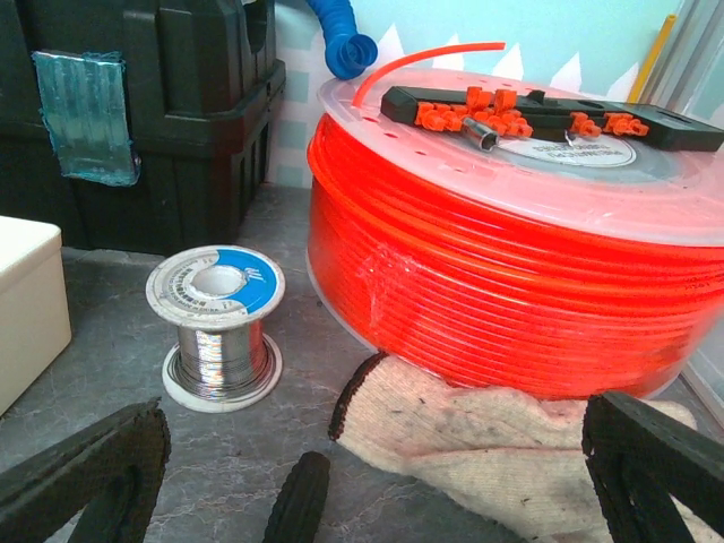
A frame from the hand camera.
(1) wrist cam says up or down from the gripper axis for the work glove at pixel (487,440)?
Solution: down
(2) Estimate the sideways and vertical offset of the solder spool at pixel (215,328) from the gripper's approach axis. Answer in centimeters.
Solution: left by 6.5 and down by 3.7
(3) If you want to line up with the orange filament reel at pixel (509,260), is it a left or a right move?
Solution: right
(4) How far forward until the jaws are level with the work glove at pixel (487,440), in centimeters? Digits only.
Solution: 8.4
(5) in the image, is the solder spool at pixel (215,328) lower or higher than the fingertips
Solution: higher
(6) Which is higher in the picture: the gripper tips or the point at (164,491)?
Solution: the gripper tips
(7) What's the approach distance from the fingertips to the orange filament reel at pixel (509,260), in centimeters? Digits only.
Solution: 11.5
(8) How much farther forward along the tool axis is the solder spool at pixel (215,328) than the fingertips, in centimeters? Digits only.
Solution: 8.8
